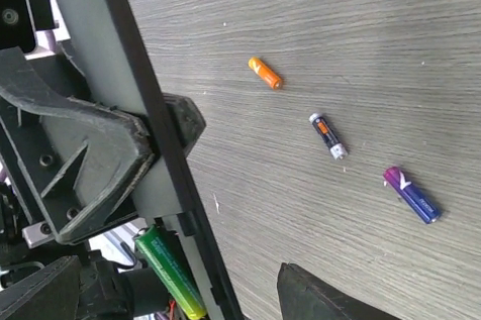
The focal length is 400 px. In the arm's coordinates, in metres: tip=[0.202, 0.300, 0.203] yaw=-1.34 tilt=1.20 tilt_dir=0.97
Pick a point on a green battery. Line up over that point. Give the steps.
Green battery: at (151, 244)
Where the gripper would land: (191, 265)
Error right in the image: about -0.011 m
Error up in the image: about 0.008 m
Image right, in the arm's axes = (cos(yaw), sin(yaw)) = (cos(-1.34), sin(-1.34)) = (0.229, -0.973)
Image up, in the arm's axes = (-sin(yaw), cos(yaw)) = (0.973, 0.229)
Move = error right * image right + error up * image up = -0.011 * (0.229, -0.973) + 0.008 * (0.973, 0.229) = (0.005, 0.013) m
Goal = tip + move = (0.202, 0.300) + (0.005, 0.013) = (0.207, 0.313) m
Length of the move = sqrt(0.005^2 + 0.013^2) = 0.014 m
Lined up before the move (within 0.02 m)? 0.014 < 0.02, so yes
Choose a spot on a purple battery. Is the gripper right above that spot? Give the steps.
Purple battery: at (409, 192)
Where the gripper would land: (191, 265)
Error right in the image: about -0.017 m (measured parallel to the ground, though from here the point appears right of the landing spot)
Error up in the image: about 0.025 m
Image right, in the arm's axes = (cos(yaw), sin(yaw)) = (cos(-1.34), sin(-1.34)) = (0.229, -0.973)
Image up, in the arm's axes = (-sin(yaw), cos(yaw)) = (0.973, 0.229)
Move = error right * image right + error up * image up = -0.017 * (0.229, -0.973) + 0.025 * (0.973, 0.229) = (0.020, 0.022) m
Goal = tip + move = (0.202, 0.300) + (0.020, 0.022) = (0.222, 0.322) m
Length of the move = sqrt(0.020^2 + 0.022^2) = 0.030 m
Lined up (within 0.02 m)? 0.030 >= 0.02, so no
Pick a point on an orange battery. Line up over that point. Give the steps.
Orange battery: at (257, 66)
Where the gripper would land: (191, 265)
Error right in the image: about -0.159 m (measured parallel to the ground, though from here the point appears right of the landing spot)
Error up in the image: about 0.132 m
Image right, in the arm's axes = (cos(yaw), sin(yaw)) = (cos(-1.34), sin(-1.34)) = (0.229, -0.973)
Image up, in the arm's axes = (-sin(yaw), cos(yaw)) = (0.973, 0.229)
Move = error right * image right + error up * image up = -0.159 * (0.229, -0.973) + 0.132 * (0.973, 0.229) = (0.092, 0.185) m
Goal = tip + move = (0.202, 0.300) + (0.092, 0.185) = (0.294, 0.485) m
Length of the move = sqrt(0.092^2 + 0.185^2) = 0.207 m
Lined up before the move (within 0.02 m)? 0.207 >= 0.02, so no
